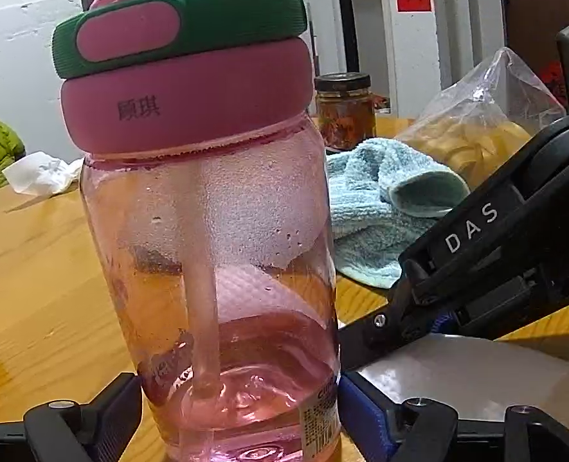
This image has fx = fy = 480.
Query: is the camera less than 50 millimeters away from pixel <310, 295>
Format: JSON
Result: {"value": false}
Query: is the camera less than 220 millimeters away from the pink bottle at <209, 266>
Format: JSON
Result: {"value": true}
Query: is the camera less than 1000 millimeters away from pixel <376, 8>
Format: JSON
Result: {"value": false}
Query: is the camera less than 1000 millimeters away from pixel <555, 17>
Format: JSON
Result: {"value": false}
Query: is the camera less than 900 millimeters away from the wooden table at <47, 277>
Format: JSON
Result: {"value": true}
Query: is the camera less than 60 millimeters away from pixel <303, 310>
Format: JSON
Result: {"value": false}
